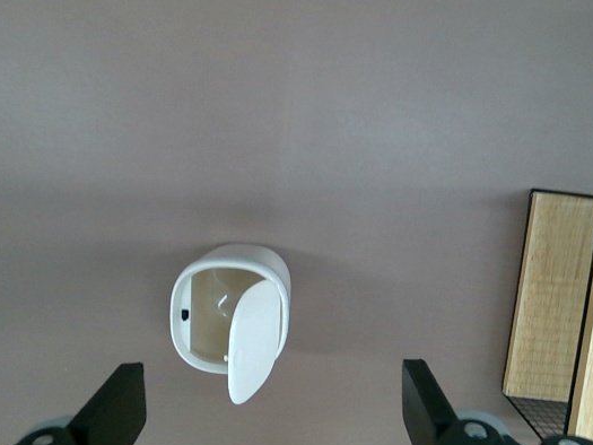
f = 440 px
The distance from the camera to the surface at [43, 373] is 66.2cm.
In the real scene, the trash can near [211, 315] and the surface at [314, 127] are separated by 28.4cm, point to point.
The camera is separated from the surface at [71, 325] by 64.8cm.
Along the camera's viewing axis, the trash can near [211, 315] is 56.7cm out.
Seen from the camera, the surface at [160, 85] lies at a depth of 58.9cm.
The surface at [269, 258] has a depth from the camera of 54.5cm.
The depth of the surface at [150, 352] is 64.9cm.
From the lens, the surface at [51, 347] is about 65.5cm away.
